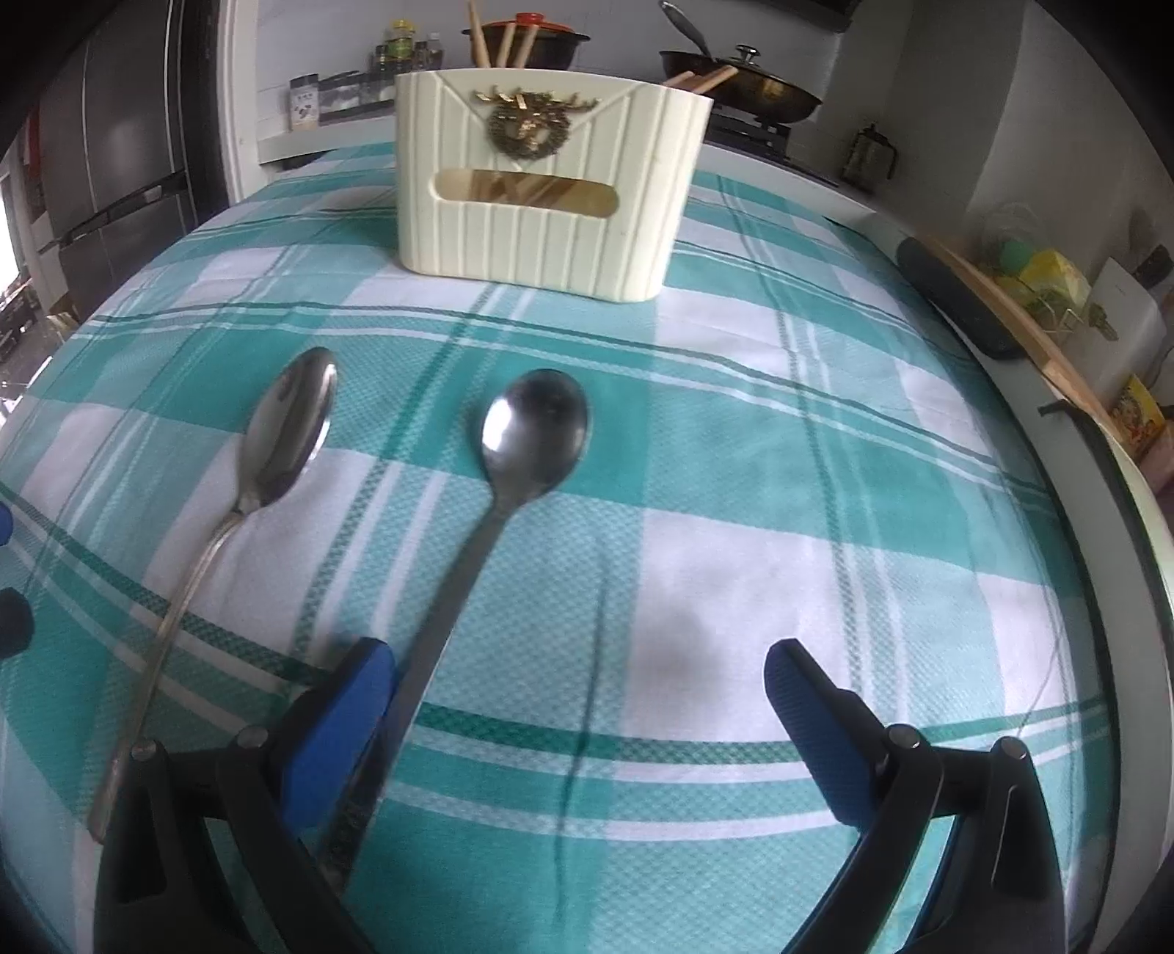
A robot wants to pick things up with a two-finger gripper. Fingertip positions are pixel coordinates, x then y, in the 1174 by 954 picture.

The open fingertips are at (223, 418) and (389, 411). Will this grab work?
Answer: Yes

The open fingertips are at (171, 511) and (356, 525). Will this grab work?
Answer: No

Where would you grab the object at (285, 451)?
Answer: [[244, 409], [356, 451]]

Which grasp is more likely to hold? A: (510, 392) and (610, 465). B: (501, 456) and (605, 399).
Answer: A

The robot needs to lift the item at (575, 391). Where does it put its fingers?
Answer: [[449, 434], [616, 447]]

